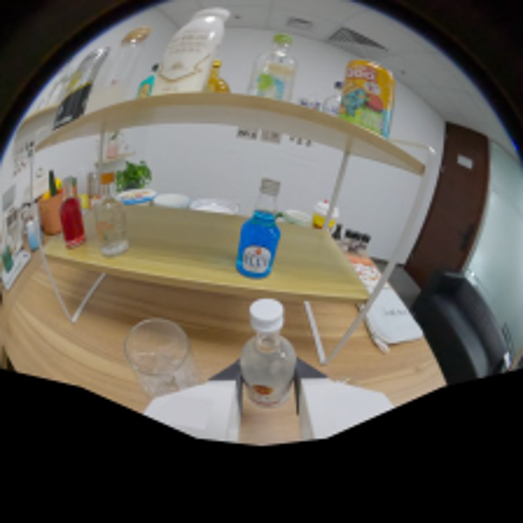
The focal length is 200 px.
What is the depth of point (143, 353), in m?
0.176
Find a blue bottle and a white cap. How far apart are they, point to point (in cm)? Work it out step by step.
Blue bottle: pixel (260, 234), depth ≈ 18.8 cm
White cap: pixel (265, 318), depth ≈ 9.4 cm
Gap in the image plane ≈ 5.3 cm
Depth gap = 18.8 - 9.4 = 9.4 cm
Total distance = √(gap in the image plane² + depth gap²) = √(5.3² + 9.4²) = 10.8 cm
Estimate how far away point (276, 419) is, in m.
0.217
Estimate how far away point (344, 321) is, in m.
0.407
